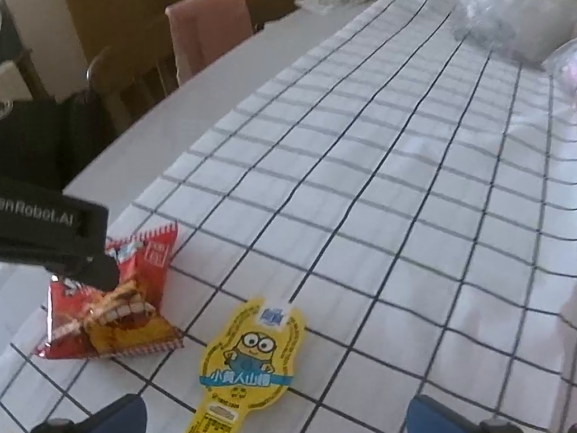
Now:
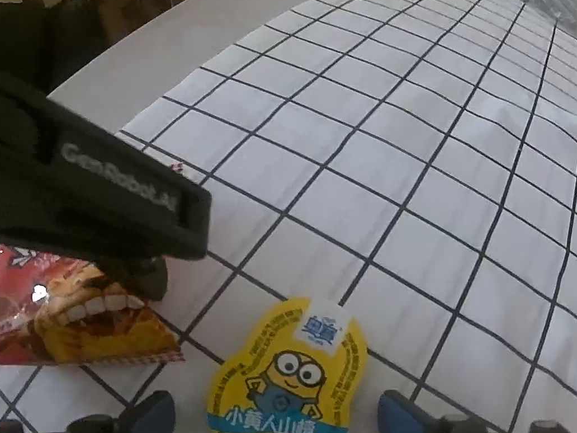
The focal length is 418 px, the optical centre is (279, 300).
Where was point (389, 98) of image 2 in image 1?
[329, 153]
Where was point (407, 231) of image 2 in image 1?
[338, 249]
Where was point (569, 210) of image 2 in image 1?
[480, 211]
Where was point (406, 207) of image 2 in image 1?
[337, 232]
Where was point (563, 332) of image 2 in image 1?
[471, 302]
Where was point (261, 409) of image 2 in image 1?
[234, 369]
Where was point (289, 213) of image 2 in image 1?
[253, 247]
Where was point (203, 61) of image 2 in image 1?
[189, 146]
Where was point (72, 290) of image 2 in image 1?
[108, 302]
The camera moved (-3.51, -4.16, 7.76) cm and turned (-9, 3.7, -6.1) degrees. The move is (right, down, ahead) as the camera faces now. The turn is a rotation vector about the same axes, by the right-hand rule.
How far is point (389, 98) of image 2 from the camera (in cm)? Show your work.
Match in image 1: (329, 153)
Lens distortion: too large to triangulate
Depth ≈ 24.2 cm
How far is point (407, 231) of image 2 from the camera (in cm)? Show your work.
Match in image 1: (338, 249)
Lens distortion: too large to triangulate
Depth ≈ 19.7 cm
